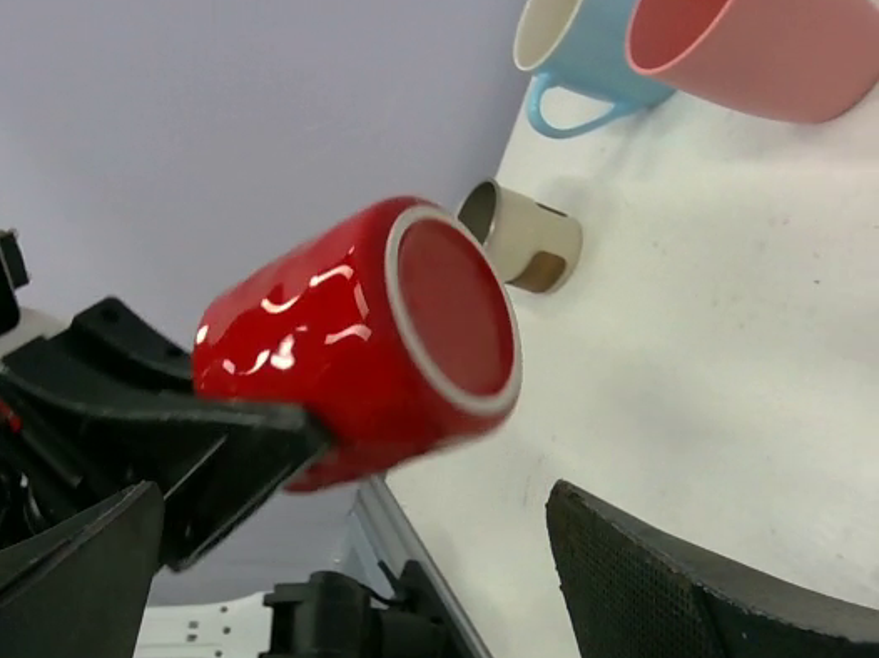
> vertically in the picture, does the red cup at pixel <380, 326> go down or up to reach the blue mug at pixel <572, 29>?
up
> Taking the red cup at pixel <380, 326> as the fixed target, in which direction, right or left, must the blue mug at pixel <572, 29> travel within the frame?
left
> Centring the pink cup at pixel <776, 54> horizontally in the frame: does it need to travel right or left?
left
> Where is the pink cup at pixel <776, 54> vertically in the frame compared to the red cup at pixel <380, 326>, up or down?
up
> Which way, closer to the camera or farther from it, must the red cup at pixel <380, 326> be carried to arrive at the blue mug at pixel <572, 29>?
farther
